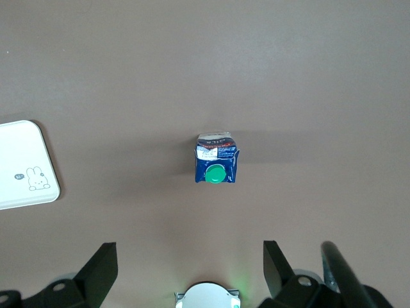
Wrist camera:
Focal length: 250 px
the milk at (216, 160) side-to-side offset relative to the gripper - 30 mm to the right
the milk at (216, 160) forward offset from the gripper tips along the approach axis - 245 mm
